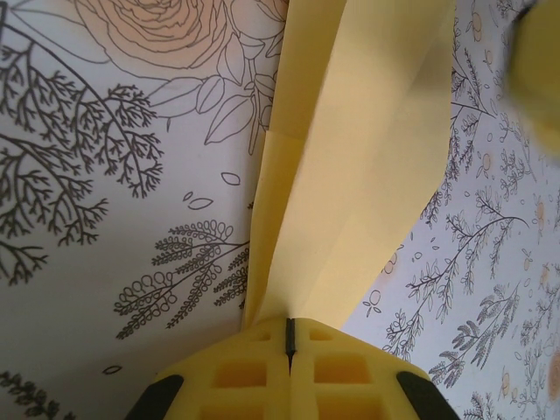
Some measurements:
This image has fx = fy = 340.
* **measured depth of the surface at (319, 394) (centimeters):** 5.7
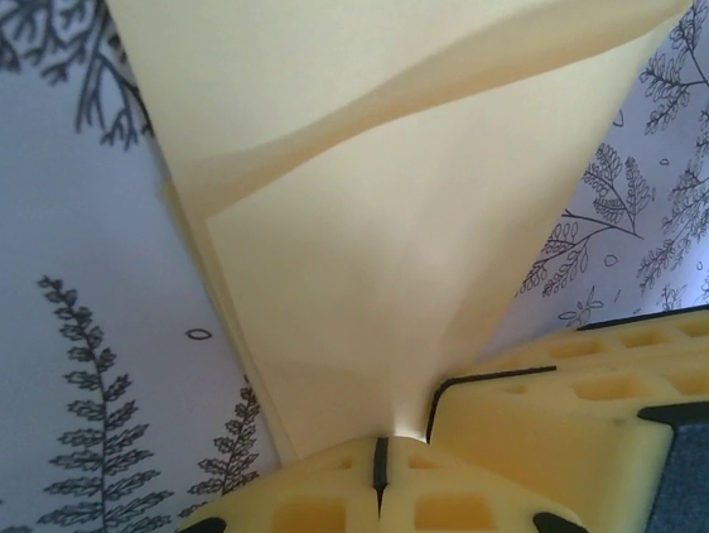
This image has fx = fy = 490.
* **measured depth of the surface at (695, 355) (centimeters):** 8.0
